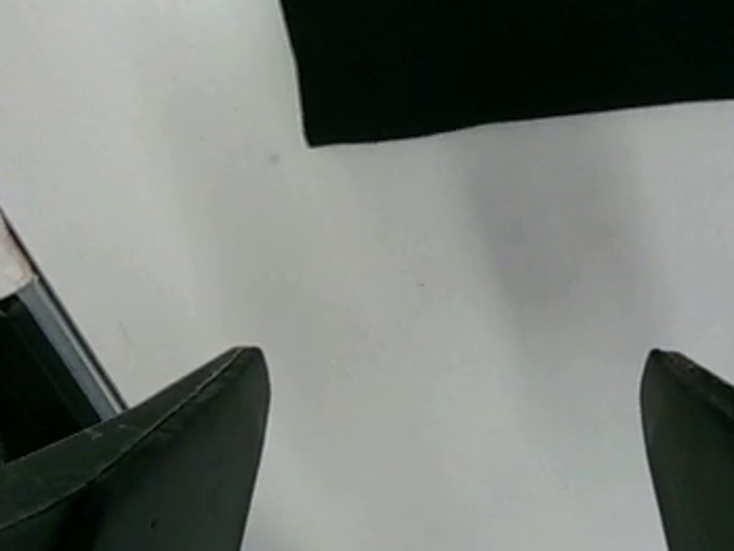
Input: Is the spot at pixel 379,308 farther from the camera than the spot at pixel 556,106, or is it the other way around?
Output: The spot at pixel 379,308
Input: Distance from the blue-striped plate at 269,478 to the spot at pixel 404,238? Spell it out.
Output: Not in frame
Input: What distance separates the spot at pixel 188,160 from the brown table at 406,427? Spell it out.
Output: Not in the image
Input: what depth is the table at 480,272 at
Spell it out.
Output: Two hundred seventy millimetres
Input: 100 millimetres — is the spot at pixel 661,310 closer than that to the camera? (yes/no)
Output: No
